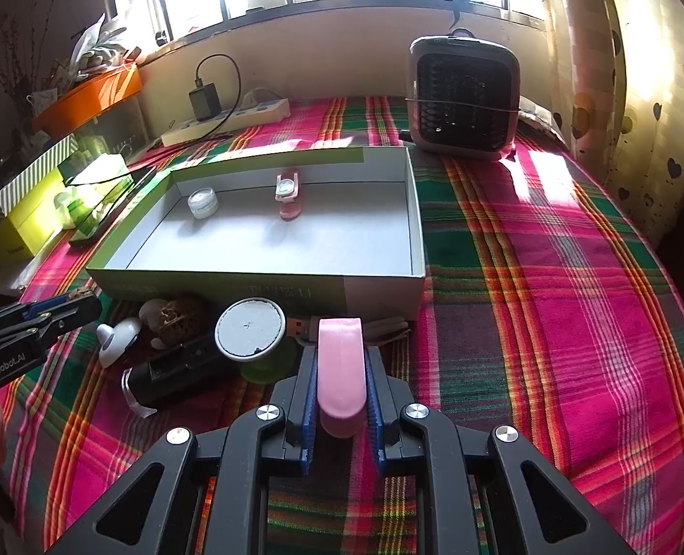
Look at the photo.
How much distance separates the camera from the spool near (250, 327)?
About 12.6 cm.
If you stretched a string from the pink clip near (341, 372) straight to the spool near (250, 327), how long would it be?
About 4.8 cm.
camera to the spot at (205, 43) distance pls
About 41.2 cm.
